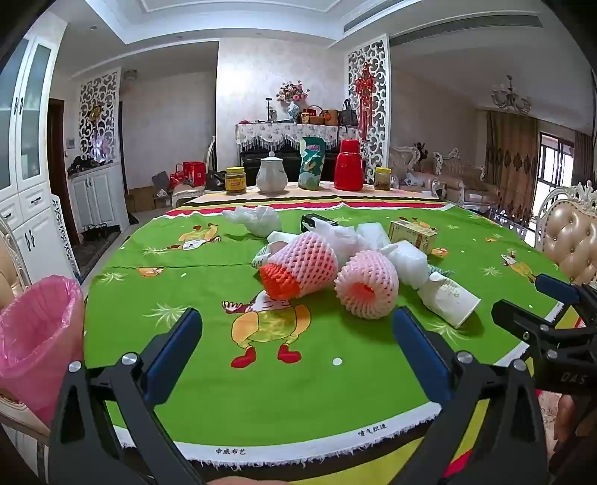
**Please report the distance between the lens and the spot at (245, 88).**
approx. 233.2 cm

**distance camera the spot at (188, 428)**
approx. 13.5 cm

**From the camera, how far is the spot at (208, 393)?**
approx. 17.3 cm

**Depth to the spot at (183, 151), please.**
approx. 333.9 cm

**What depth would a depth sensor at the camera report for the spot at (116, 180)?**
approx. 236.6 cm

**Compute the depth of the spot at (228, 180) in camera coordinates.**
approx. 88.3 cm

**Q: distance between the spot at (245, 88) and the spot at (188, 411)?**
approx. 308.3 cm

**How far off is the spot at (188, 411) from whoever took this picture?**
approx. 15.1 cm

